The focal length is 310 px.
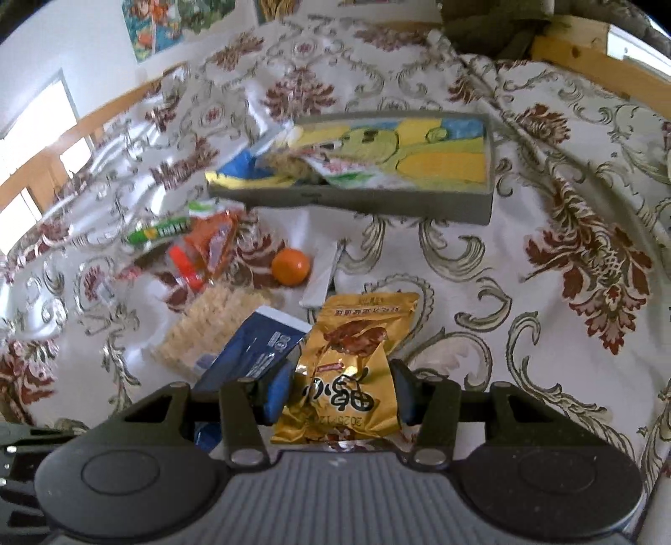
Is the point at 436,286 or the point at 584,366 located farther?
the point at 436,286

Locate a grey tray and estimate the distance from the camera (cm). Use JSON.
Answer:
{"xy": [357, 203], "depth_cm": 30.1}

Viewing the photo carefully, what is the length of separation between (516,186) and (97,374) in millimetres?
470

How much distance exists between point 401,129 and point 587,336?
1.310ft

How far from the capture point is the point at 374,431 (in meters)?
0.10

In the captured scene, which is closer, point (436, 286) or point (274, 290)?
point (436, 286)

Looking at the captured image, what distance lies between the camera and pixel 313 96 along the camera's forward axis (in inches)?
21.63

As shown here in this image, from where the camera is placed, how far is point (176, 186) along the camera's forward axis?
43.1 centimetres

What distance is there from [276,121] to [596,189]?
55.5cm

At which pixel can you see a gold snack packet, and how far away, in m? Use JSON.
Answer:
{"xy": [357, 336], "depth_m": 0.140}

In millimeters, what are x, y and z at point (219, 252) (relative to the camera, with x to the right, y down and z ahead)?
(-129, -42, 315)

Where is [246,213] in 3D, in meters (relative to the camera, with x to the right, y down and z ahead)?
(-0.109, -0.092, 0.348)

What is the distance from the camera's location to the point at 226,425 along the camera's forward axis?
0.213ft

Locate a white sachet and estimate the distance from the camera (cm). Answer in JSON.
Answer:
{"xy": [323, 277], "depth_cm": 27.2}

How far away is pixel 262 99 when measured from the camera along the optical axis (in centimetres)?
55.1

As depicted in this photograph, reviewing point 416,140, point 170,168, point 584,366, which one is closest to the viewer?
point 584,366

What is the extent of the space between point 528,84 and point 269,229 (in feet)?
1.71

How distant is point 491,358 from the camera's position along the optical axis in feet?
0.60

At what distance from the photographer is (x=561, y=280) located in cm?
19.7

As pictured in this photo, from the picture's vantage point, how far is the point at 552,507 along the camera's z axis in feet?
0.11
